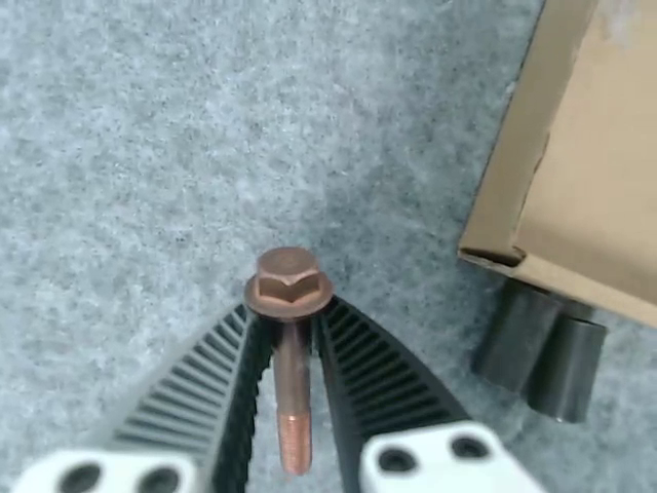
Question: What's the camera depth reading for the point at (118, 254)?
Answer: ~0.156 m

Question: Is the point at (340, 202) less than 0.07 m from the camera? (Y/N)
Answer: N

Question: Depth reading at the bolt at pixel (291, 286)?
Answer: ~0.107 m

Question: How far does the camera sit from the point at (121, 40)?
Answer: ~0.157 m

Question: What's the range from the camera to the point at (188, 358)?
Answer: ~0.097 m

